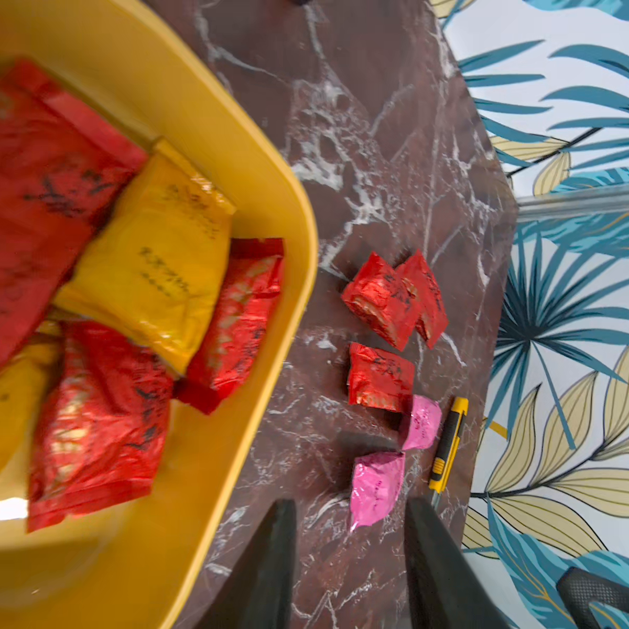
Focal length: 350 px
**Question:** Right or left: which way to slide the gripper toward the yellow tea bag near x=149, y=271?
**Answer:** left

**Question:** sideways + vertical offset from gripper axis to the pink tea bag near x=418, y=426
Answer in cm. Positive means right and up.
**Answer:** (7.6, -18.7)

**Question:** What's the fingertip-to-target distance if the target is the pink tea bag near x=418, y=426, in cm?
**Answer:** 30.4

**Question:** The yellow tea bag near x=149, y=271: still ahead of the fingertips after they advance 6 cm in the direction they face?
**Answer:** Yes.

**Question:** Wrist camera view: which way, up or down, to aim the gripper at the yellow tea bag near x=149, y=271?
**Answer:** up

